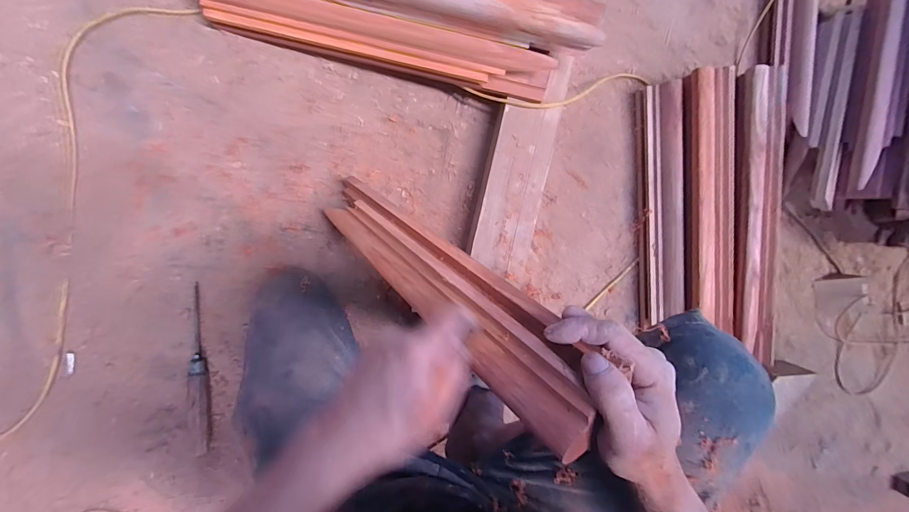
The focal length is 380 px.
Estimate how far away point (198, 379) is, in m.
0.64
